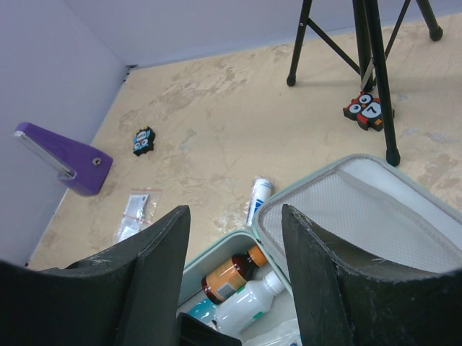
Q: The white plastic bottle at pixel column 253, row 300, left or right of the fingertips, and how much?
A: My estimate is 2.3 centimetres right.
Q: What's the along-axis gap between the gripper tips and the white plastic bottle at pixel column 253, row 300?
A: 3.0 centimetres in the pointing direction.
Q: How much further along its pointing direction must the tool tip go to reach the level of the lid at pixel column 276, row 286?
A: Roughly 4.6 centimetres ahead of the tips.
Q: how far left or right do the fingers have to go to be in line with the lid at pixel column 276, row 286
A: Close to 5.4 centimetres right.
